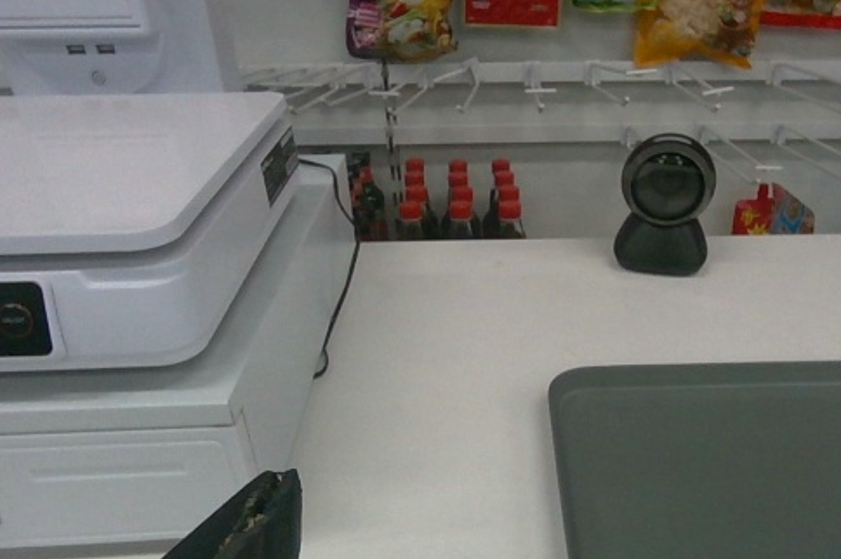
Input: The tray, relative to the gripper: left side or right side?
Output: right
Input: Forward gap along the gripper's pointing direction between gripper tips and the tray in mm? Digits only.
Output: 261
